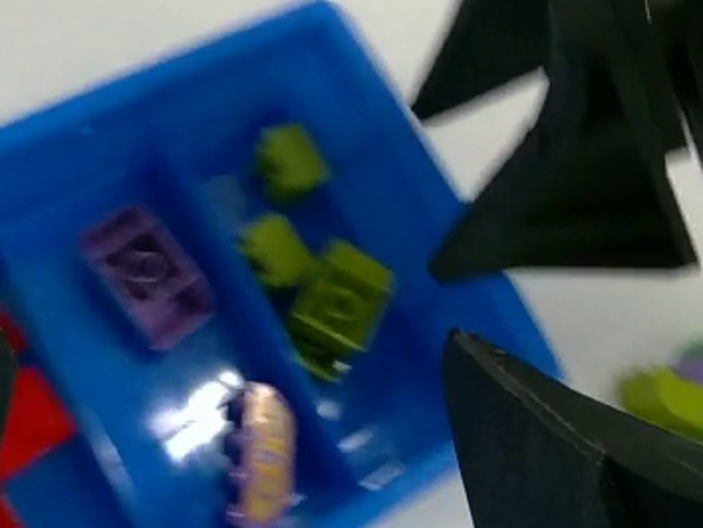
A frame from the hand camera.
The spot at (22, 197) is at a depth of 328 millimetres.
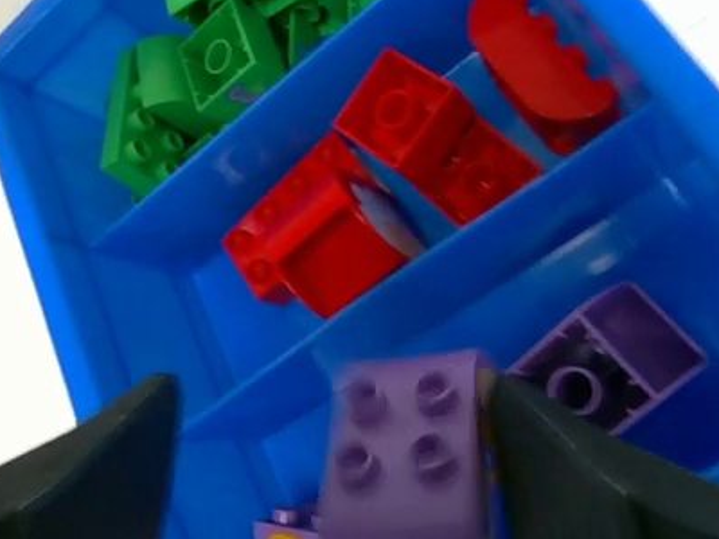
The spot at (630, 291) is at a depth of 202 millimetres.
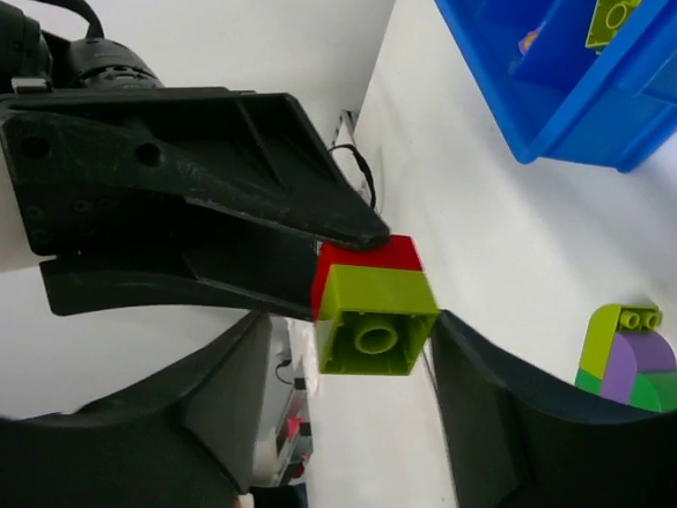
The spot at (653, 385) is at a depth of 235 millimetres.
